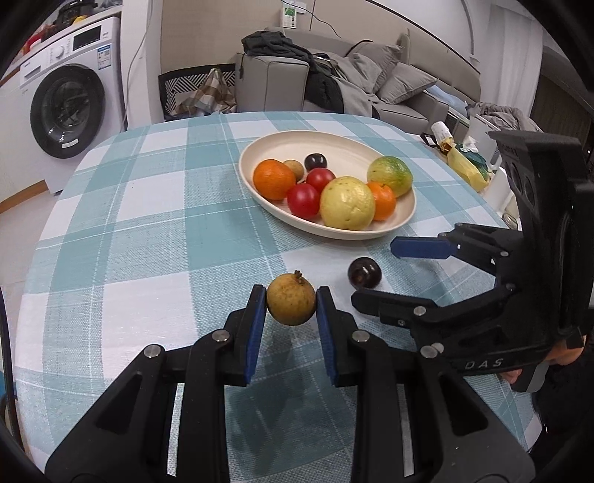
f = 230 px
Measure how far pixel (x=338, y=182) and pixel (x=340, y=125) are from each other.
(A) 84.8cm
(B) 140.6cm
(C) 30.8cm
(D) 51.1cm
(C) 30.8cm
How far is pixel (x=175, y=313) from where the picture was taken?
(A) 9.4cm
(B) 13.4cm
(B) 13.4cm
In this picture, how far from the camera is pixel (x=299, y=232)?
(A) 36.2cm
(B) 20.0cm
(B) 20.0cm
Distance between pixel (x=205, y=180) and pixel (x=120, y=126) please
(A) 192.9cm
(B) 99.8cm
(B) 99.8cm
